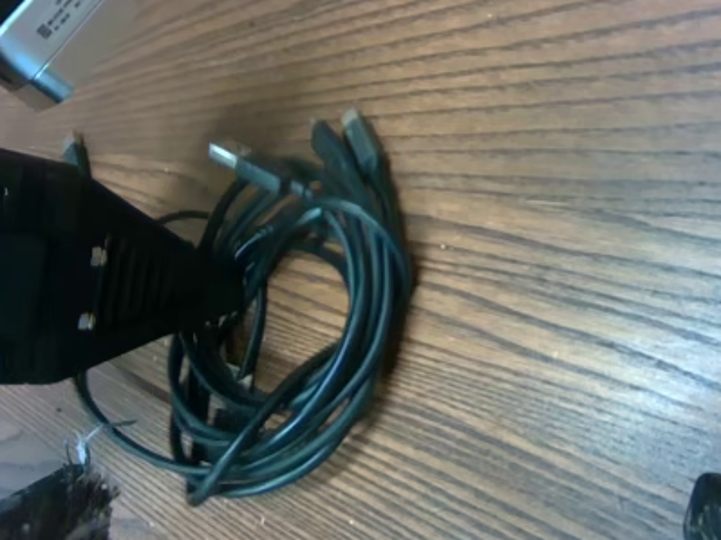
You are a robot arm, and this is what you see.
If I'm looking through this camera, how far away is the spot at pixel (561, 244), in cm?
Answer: 17.1 cm, roughly.
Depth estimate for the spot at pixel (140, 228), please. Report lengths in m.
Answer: The depth is 0.205 m.
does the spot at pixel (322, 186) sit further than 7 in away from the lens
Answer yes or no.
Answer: Yes
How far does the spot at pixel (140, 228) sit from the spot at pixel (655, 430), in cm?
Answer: Roughly 17.1 cm in a straight line.
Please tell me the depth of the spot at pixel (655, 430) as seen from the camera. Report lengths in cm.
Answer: 14.6 cm, roughly.
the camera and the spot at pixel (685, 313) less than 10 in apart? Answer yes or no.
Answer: Yes
